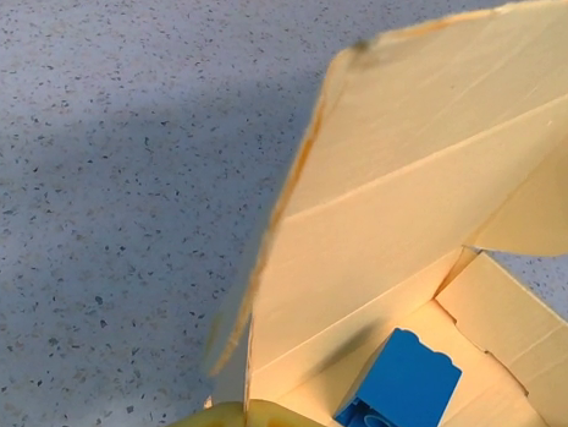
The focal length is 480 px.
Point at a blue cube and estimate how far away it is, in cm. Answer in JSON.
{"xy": [393, 412], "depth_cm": 18.1}
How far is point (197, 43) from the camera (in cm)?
33.0
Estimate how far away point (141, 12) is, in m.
0.337
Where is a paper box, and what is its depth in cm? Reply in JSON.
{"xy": [456, 126], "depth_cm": 10.1}
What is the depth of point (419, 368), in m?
0.193
